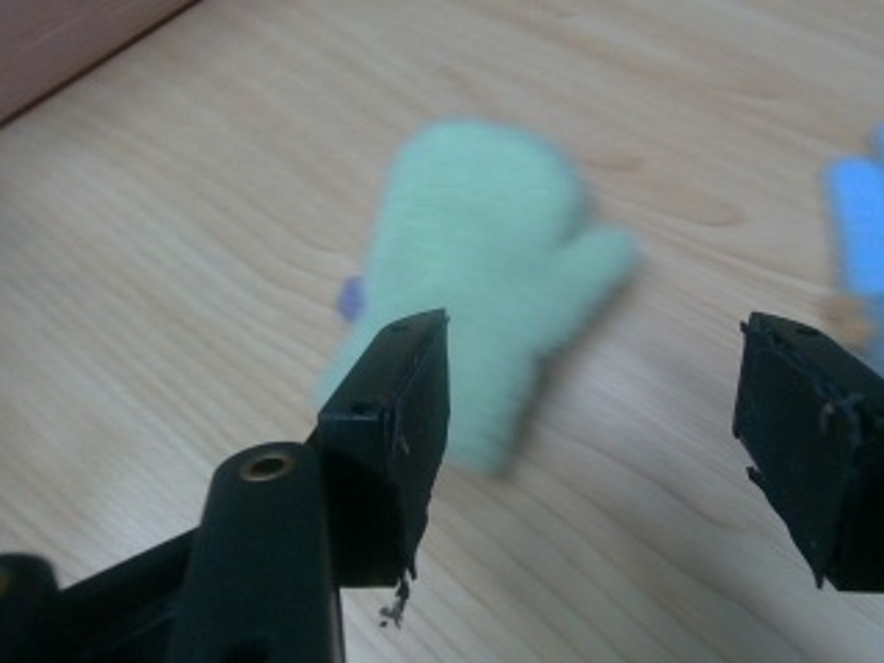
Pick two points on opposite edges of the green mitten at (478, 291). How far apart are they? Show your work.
Real size ~ 6.9 cm
Edge pixels: (374, 245), (573, 334)
Size in the image = sqrt((573 - 374)**2 + (334 - 245)**2) = 218 px
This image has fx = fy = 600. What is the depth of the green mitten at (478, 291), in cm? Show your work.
Distance = focal length * real size / size in the image = 600 * 6.9 / 218 = 19.0 cm
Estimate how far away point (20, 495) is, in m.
0.175
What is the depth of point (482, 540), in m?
0.162
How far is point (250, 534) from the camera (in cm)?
5.8
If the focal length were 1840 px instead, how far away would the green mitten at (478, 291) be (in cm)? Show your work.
Distance = focal length * real size / size in the image = 1840 * 6.9 / 218 = 58.2 cm
